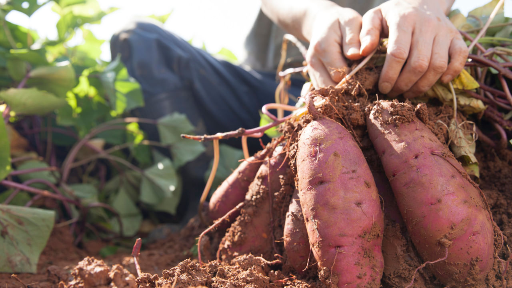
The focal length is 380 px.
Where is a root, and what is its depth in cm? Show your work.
Location: (209, 182)
Endpoints: (201, 221), (218, 140)
Span in the image = √((218 - 201)² + (221 - 140)²) = 83 px
True span ≈ 9.5 cm
Distance from the camera = focal length × true span / span in the image = 380 × 9.5 / 83 = 43.5 cm
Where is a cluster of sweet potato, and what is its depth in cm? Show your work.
Location: (360, 204)
Endpoints: (217, 189), (491, 218)
Span in the image = √((491 - 217)² + (218 - 189)²) = 276 px
True span ≈ 23.9 cm
Distance from the camera = focal length × true span / span in the image = 380 × 23.9 / 276 = 32.9 cm
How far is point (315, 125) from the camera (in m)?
0.344
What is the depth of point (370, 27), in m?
0.371
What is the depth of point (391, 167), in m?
0.336
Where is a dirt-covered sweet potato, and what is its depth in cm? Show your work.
Location: (433, 196)
Endpoints: (381, 101), (479, 282)
Span in the image = √((479 - 381)² + (282 - 101)²) = 206 px
True span ≈ 17.5 cm
Distance from the camera = focal length × true span / span in the image = 380 × 17.5 / 206 = 32.3 cm
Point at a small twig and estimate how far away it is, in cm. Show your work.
Location: (237, 131)
Endpoints: (181, 137), (293, 115)
Span in the image = √((293 - 181)² + (137 - 115)²) = 114 px
True span ≈ 11.8 cm
Distance from the camera = focal length × true span / span in the image = 380 × 11.8 / 114 = 39.3 cm
